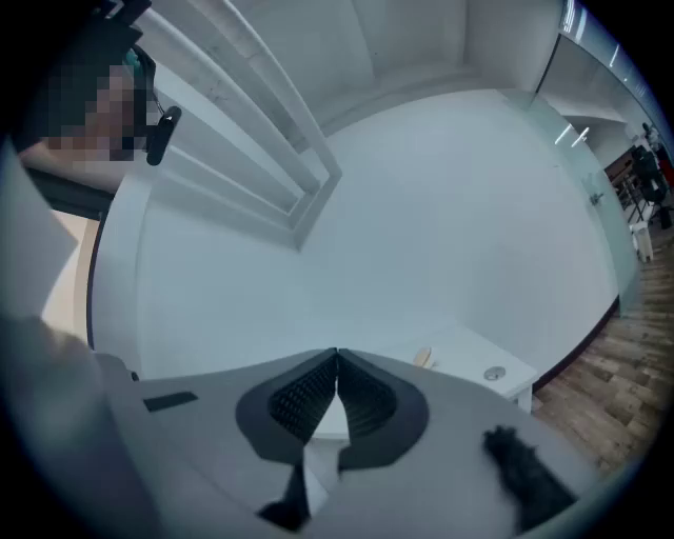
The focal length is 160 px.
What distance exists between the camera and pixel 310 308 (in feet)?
3.118

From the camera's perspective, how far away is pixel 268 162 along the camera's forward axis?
829 millimetres

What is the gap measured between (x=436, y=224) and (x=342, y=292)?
653 millimetres

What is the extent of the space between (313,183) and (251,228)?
538 mm

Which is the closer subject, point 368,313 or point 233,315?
point 233,315

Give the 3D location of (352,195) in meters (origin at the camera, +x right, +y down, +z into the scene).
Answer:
(0.088, -0.469, 0.968)

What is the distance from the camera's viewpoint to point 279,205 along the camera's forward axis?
1061 millimetres

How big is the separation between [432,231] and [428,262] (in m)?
0.176

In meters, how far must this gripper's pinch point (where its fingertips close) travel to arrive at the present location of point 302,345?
0.743

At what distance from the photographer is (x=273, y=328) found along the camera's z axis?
627mm

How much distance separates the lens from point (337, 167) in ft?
3.138

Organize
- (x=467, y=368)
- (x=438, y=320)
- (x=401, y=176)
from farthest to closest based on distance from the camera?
1. (x=401, y=176)
2. (x=438, y=320)
3. (x=467, y=368)

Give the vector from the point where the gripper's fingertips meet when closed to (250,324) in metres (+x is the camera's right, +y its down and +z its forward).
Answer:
(-0.325, 0.159, 0.428)

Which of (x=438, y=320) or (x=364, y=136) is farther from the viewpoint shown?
(x=364, y=136)

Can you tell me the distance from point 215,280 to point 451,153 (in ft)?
4.648

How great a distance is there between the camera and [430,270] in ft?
2.525

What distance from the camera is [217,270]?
497 mm

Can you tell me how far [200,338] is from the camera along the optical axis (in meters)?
0.354

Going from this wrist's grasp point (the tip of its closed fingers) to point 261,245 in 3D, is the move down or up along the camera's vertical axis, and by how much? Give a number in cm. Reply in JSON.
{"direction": "up", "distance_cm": 16.9}

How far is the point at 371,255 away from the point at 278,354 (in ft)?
2.234

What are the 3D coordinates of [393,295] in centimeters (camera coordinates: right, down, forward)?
(29.5, 14.6, 82.7)

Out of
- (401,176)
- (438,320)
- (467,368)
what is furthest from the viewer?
(401,176)

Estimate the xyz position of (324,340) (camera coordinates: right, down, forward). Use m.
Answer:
(-0.085, 0.449, 0.934)

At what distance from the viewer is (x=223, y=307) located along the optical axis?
46.7cm

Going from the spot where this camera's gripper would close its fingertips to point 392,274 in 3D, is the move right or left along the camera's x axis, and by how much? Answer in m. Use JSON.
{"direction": "right", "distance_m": 0.299}

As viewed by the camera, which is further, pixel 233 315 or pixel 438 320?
pixel 438 320

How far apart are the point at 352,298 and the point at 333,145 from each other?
1.154m
